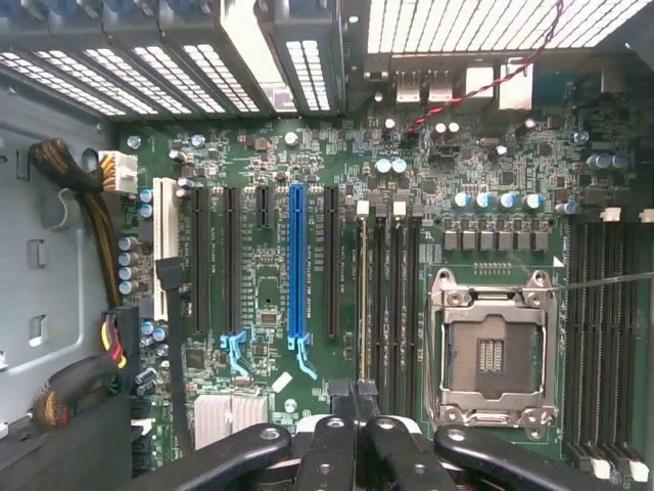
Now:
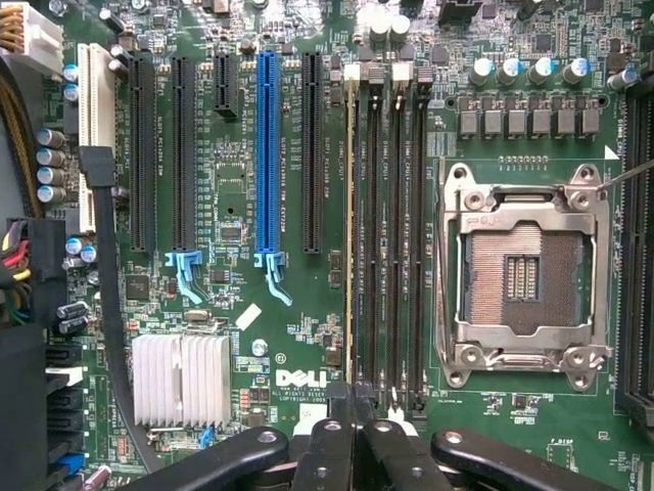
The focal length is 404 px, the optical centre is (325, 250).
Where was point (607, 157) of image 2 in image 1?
[555, 264]
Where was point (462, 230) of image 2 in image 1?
[445, 321]
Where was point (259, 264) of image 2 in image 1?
[292, 347]
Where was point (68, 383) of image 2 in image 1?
[143, 432]
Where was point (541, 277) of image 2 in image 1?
[505, 355]
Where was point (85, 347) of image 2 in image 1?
[153, 403]
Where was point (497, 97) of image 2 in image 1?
[472, 218]
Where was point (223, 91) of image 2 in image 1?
[263, 214]
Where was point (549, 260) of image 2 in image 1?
[511, 343]
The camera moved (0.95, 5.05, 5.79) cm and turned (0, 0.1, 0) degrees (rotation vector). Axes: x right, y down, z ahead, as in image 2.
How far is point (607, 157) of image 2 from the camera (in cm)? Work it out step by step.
Match in image 1: (555, 264)
Lens distortion: small
Without the rotation = (555, 264) rotated by (0, -0.1, 0) degrees = (554, 264)
Shift in y = 264 - 157 = 107 px
Pixels from centre = 264 - 250 = 14 px
Depth = (focal length * move down - pixels from centre * move ahead) / shift = (404 * 5.05 - 14 * 5.79) / 107 = (2040.2 - 81.06) / 107 = 1959.14 / 107 = 18.3 cm
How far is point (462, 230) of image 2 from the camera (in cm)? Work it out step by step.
Match in image 1: (445, 321)
Lens distortion: small
Without the rotation = (445, 321) rotated by (0, -0.1, 0) degrees = (444, 321)
Shift in y = 321 - 230 = 91 px
Pixels from centre = 321 - 250 = 71 px
Depth = (focal length * move down - pixels from centre * move ahead) / shift = (404 * 5.05 - 71 * 5.79) / 91 = (2040.2 - 411.09) / 91 = 1629.11 / 91 = 17.9 cm
